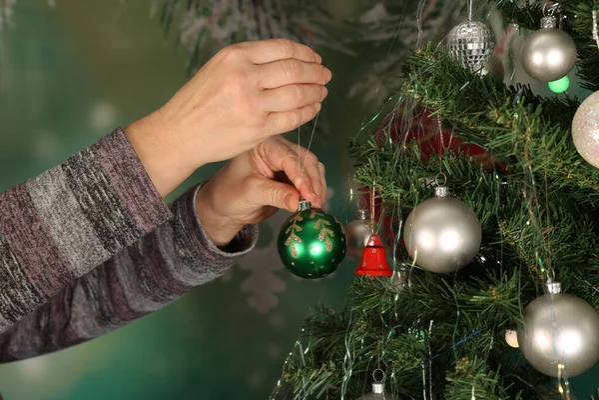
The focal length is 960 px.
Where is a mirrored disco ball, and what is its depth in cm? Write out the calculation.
Pixel: (471, 44)
Edge pixels: (459, 24), (483, 65)
Size in the image = √((483 − 459)² + (65 − 24)²) = 48 px
Actual size ≈ 3.5 cm
Distance = focal length × actual size / size in the image = 960 × 3.5 / 48 = 70.0 cm
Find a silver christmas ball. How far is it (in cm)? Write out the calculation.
Pixel: (442, 233)
Edge pixels: (437, 186), (447, 272)
Size in the image = √((447 − 437)² + (272 − 186)²) = 87 px
Actual size ≈ 5.9 cm
Distance = focal length × actual size / size in the image = 960 × 5.9 / 87 = 65.1 cm
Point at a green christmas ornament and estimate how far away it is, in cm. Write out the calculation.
Pixel: (311, 242)
Edge pixels: (304, 200), (316, 278)
Size in the image = √((316 − 304)² + (278 − 200)²) = 79 px
Actual size ≈ 6.4 cm
Distance = focal length × actual size / size in the image = 960 × 6.4 / 79 = 77.8 cm
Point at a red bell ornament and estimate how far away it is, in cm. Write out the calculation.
Pixel: (373, 259)
Edge pixels: (373, 234), (373, 276)
Size in the image = 276 − 234 = 42 px
Actual size ≈ 3.3 cm
Distance = focal length × actual size / size in the image = 960 × 3.3 / 42 = 75.4 cm
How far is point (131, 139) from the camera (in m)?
0.767
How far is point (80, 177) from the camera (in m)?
0.757
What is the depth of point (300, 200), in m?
0.820
